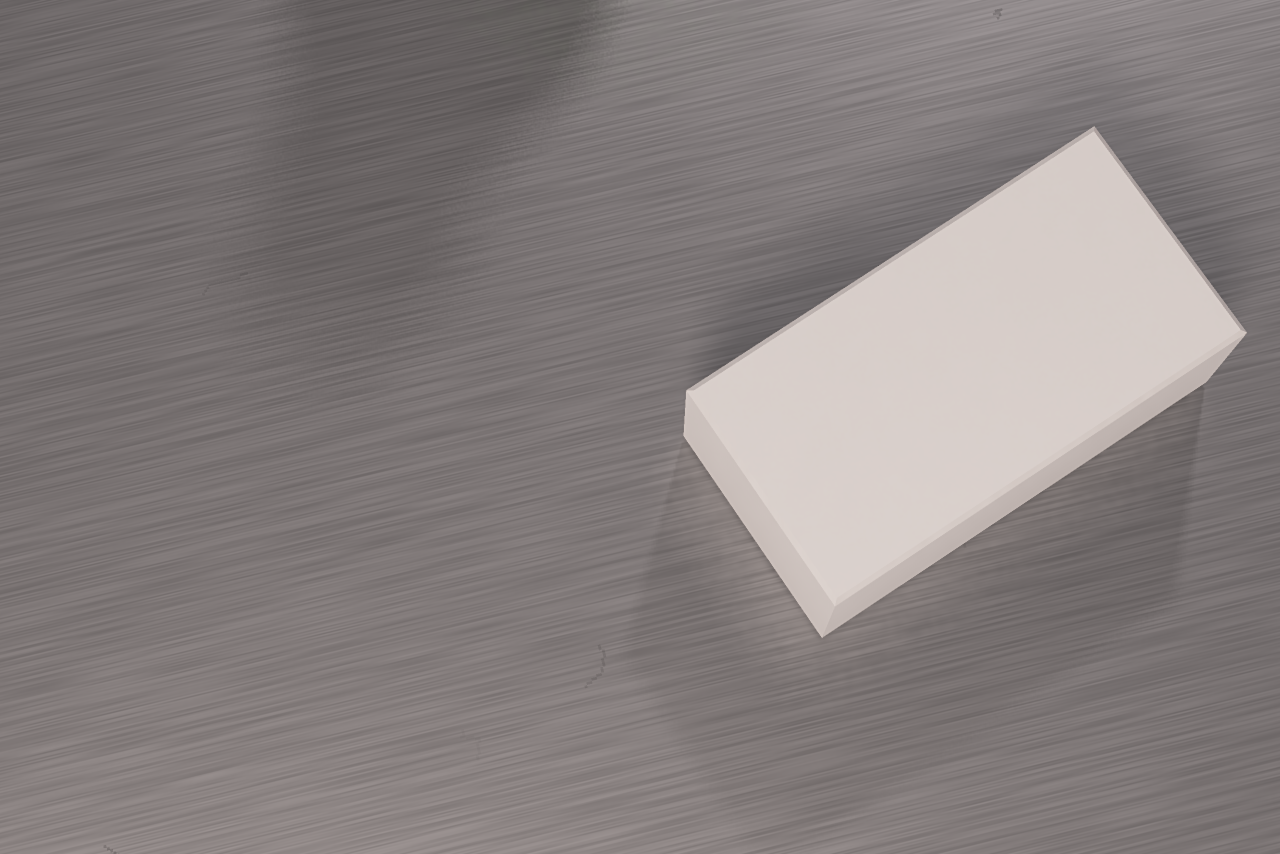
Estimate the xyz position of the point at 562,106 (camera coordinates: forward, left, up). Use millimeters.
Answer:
(450, 13, 53)

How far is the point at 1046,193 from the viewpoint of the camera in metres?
0.413

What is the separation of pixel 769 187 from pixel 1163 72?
0.223 ft

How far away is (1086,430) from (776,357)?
0.047m

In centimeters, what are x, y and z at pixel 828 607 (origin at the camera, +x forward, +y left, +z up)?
(40.5, -2.8, -2.7)

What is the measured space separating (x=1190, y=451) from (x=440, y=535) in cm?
12.0

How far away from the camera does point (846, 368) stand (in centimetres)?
40.7

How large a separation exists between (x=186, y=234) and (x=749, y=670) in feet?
0.378

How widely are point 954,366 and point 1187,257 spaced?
1.54 inches

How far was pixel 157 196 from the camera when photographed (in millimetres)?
446

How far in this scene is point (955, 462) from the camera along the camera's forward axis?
0.403m

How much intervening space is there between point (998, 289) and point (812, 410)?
3.4 centimetres

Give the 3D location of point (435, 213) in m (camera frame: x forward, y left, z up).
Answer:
(0.446, 0.033, 0.035)

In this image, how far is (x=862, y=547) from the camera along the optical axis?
15.77 inches

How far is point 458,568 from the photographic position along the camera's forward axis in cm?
43.3

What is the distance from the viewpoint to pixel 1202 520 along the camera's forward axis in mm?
434

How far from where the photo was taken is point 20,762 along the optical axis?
42.6 cm

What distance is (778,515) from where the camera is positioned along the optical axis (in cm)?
40.2
